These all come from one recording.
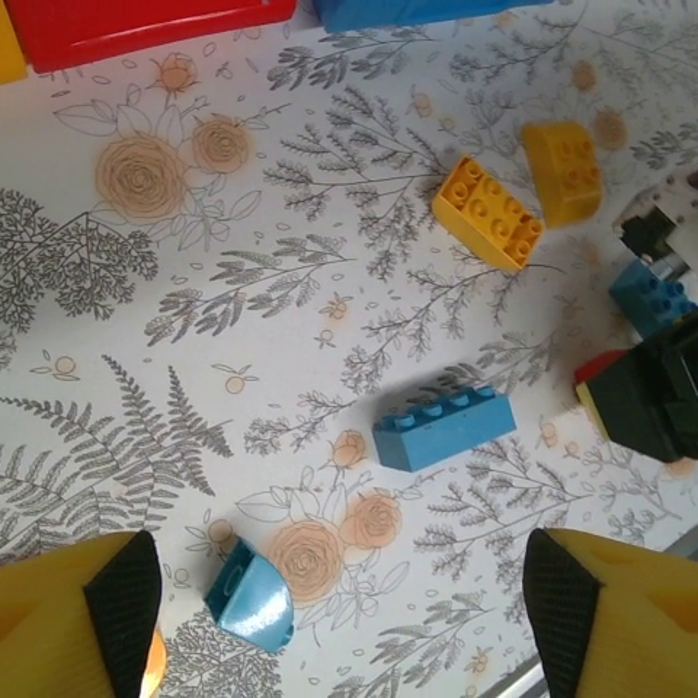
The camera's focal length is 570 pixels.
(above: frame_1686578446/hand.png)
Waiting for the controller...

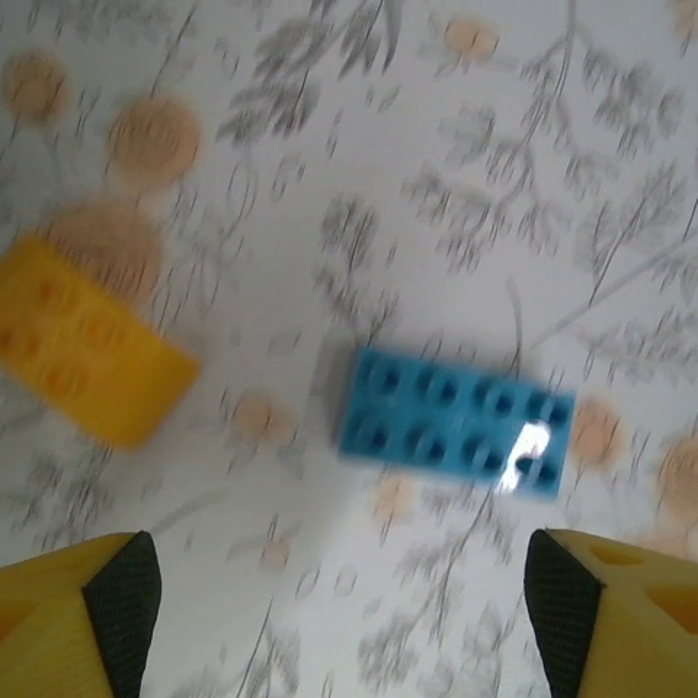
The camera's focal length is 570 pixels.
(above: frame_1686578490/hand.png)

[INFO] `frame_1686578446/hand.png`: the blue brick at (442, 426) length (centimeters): 7.0
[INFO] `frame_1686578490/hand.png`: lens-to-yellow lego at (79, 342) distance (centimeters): 14.7
